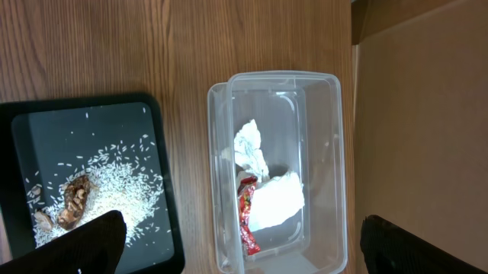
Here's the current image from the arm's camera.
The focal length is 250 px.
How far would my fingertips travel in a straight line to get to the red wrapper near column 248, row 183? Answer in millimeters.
approx 288 millimeters

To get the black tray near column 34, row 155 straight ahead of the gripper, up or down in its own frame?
In the end effector's frame, pointing straight at the black tray near column 34, row 155 requires the gripper to move down.

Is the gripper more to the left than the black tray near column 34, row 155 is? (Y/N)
N.

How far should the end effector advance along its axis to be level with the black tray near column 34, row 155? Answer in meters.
The black tray near column 34, row 155 is 0.200 meters ahead.

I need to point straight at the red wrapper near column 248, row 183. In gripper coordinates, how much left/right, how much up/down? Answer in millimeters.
Move the gripper 5 millimeters to the right and 158 millimeters down.

